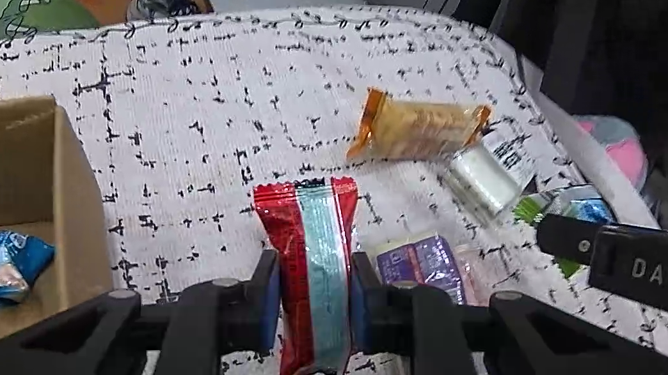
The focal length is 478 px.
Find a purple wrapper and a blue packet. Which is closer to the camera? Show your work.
Purple wrapper: at (417, 259), depth ~ 26.1 cm
Blue packet: at (3, 266), depth ~ 18.5 cm
Depths: 18.5 < 26.1
Answer: blue packet
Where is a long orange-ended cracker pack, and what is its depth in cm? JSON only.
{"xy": [417, 124], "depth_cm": 30.2}
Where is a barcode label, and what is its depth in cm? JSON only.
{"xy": [509, 154], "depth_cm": 33.9}
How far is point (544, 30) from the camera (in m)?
0.464
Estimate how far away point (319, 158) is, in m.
0.324
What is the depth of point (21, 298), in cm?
19.7
